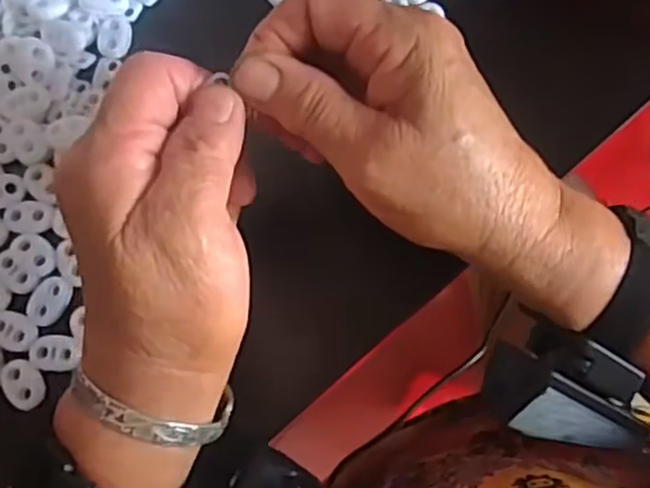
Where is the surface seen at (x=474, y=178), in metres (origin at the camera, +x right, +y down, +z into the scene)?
(0.051, -0.022, 0.228)

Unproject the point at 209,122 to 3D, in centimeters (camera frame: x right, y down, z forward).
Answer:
(-3.7, -4.1, 23.7)

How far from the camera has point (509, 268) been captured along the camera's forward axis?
0.802 feet

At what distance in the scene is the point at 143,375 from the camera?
233mm

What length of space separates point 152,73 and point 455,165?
0.104 meters

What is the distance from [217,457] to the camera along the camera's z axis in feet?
0.875

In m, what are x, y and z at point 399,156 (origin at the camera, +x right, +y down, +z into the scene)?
(0.025, -0.029, 0.224)

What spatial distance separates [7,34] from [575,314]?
29.6 cm

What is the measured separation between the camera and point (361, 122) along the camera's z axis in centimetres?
22.9

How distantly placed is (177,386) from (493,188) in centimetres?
12.2

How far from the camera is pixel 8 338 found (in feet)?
1.094

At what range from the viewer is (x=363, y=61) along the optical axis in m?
0.235

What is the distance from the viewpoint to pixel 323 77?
23.8 centimetres

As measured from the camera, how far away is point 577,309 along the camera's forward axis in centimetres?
24.7

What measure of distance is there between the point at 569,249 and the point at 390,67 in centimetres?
9.1

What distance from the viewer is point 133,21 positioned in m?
0.362

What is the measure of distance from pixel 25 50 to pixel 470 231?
0.793ft
